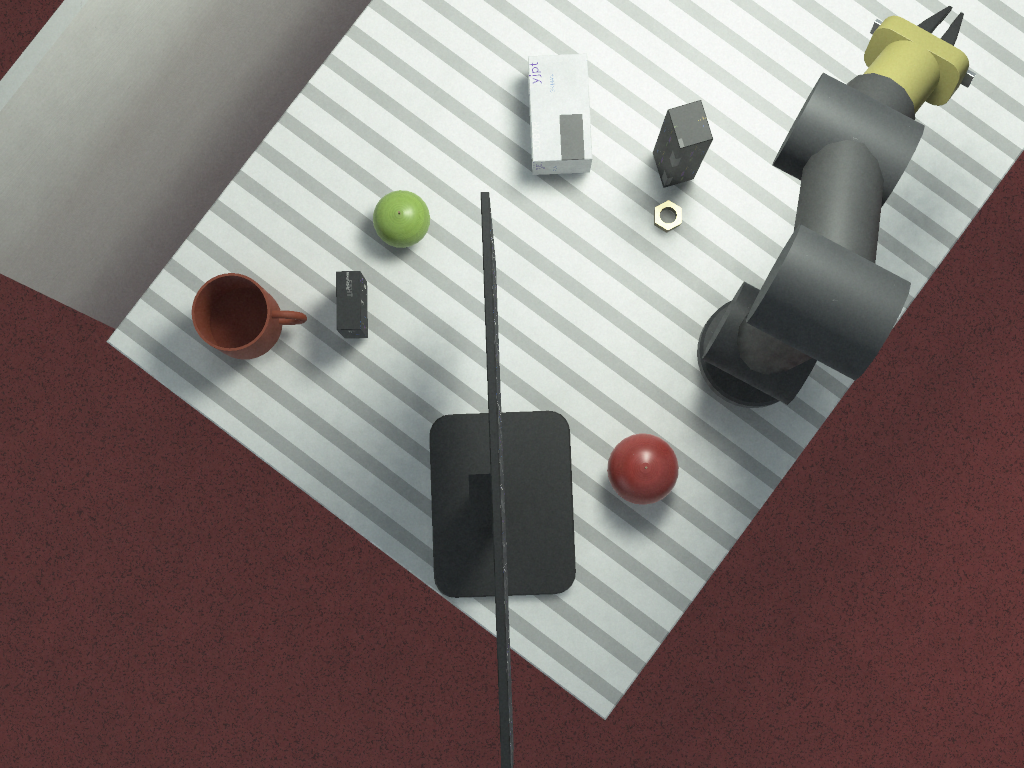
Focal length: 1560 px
The nut at (674, 209) has a depth from the camera of 1.90 m.
Between pixel (162, 255) and the box at (682, 143), the nearer to the camera turns out to be the box at (682, 143).
The mug at (239, 316) sits 1.90 m from the camera.
Pixel (699, 138) has a depth from the camera of 1.72 m.
Pixel (437, 501) sits 1.87 m from the camera.
